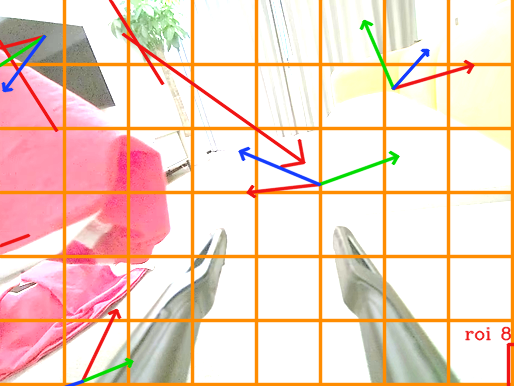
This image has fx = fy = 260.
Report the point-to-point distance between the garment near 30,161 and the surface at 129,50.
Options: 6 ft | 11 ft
11 ft
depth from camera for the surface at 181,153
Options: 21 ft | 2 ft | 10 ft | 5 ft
10 ft
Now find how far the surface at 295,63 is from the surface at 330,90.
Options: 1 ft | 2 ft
2 ft
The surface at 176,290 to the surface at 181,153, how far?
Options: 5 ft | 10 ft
10 ft
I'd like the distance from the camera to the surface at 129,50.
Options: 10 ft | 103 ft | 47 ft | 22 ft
10 ft
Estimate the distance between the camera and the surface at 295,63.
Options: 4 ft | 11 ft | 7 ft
11 ft
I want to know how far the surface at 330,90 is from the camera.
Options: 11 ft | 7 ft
11 ft
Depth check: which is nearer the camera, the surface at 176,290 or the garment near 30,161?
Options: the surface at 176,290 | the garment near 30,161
the surface at 176,290
